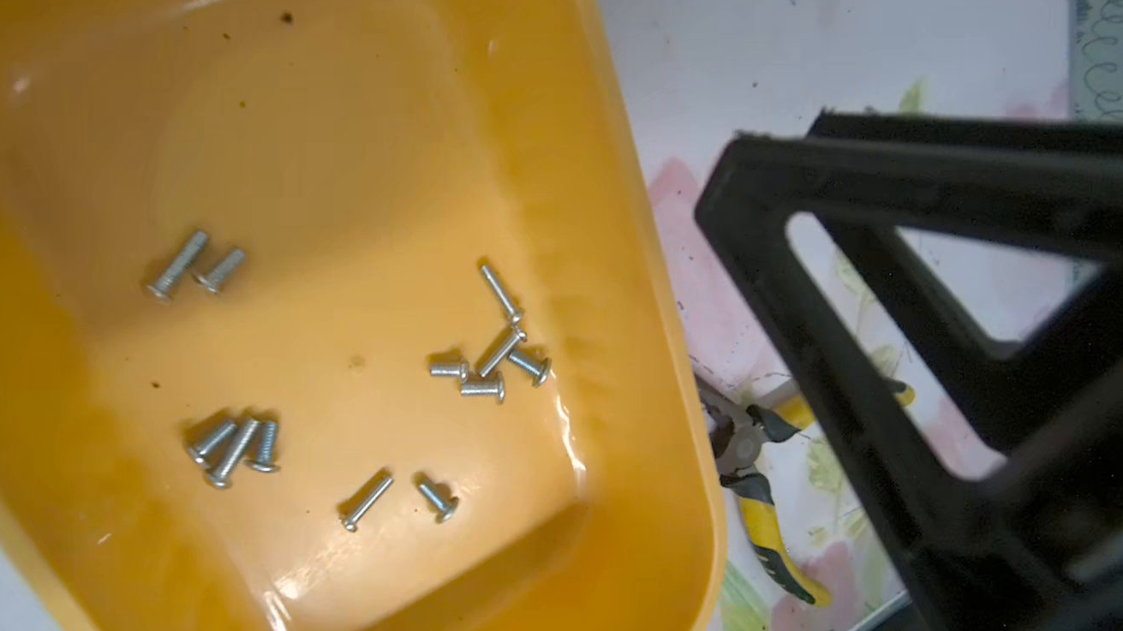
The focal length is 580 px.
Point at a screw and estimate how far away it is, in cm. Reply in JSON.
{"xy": [170, 276], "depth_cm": 16.9}
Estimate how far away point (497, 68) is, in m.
0.177
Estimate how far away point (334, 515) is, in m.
0.205
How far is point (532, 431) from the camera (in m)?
0.226
